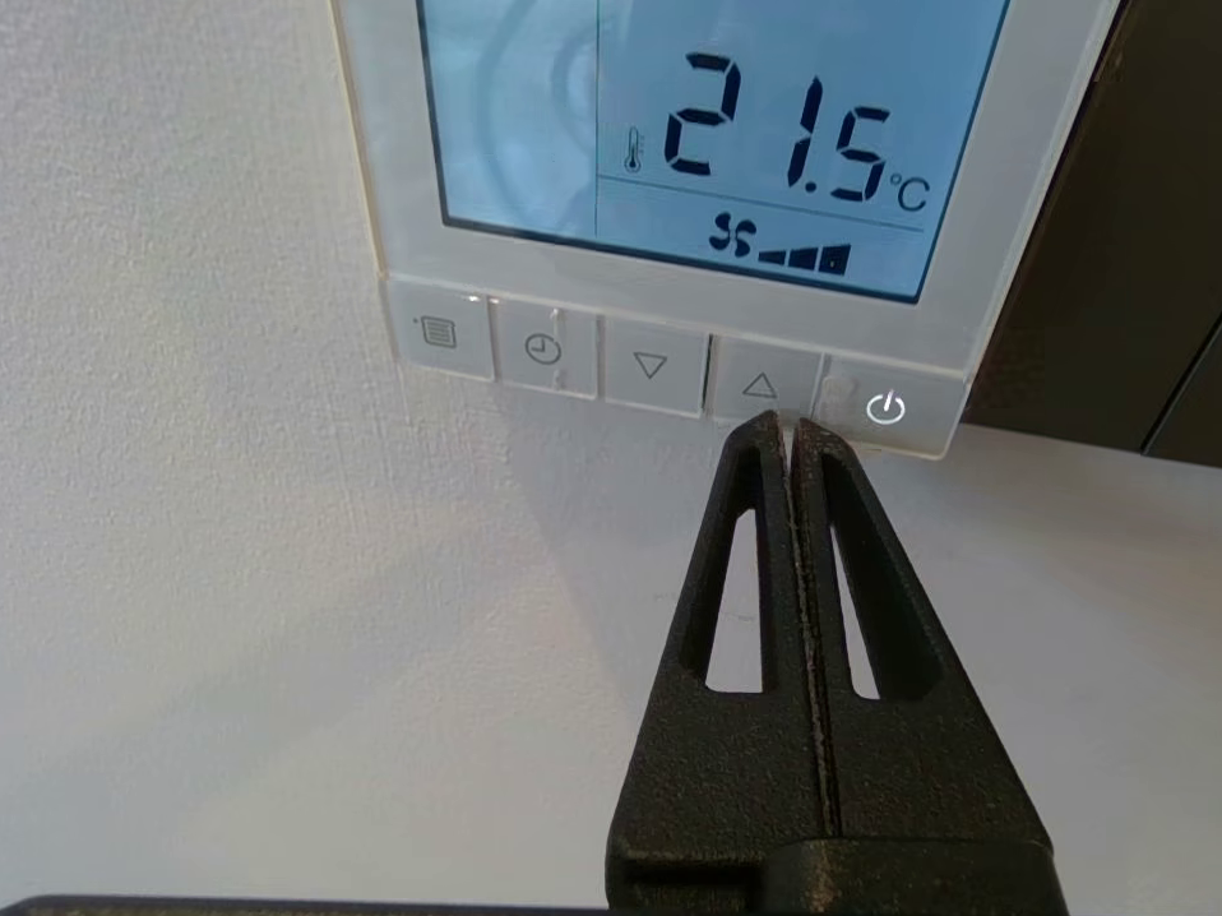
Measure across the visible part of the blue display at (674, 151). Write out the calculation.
Physical size ≈ 6.4 cm
Endpoints: (436, 151), (962, 151)
Apparent size = 962 - 436 = 526 px
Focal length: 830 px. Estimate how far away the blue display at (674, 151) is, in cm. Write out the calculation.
Distance = focal length · physical size / apparent size = 830 · 6.4 / 526 = 10.1 cm
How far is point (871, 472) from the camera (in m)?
0.147
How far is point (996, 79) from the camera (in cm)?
8.8
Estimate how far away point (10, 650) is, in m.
0.217
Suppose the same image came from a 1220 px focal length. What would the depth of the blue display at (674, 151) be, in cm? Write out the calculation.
Distance = focal length · physical size / apparent size = 1220 · 6.4 / 526 = 14.8 cm
